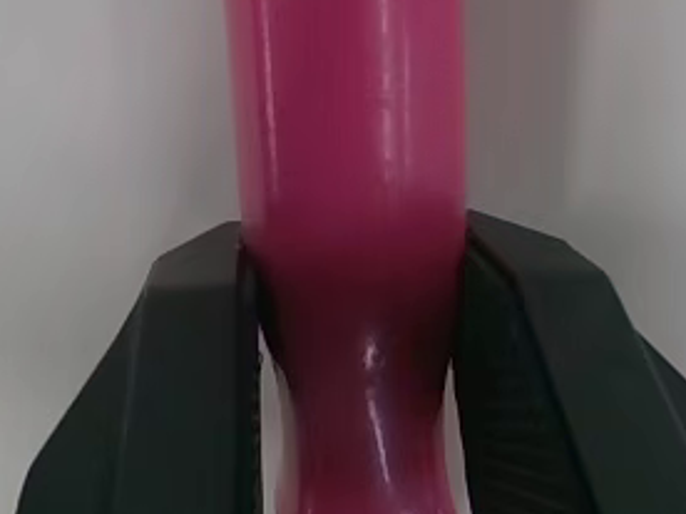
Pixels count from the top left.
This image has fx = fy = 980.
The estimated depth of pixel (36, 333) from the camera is 11 centimeters.
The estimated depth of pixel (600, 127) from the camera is 10 centimeters.
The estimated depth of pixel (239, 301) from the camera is 8 centimeters.
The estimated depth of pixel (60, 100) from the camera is 10 centimeters.
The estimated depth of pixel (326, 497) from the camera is 9 centimeters.
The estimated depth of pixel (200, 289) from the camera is 8 centimeters.
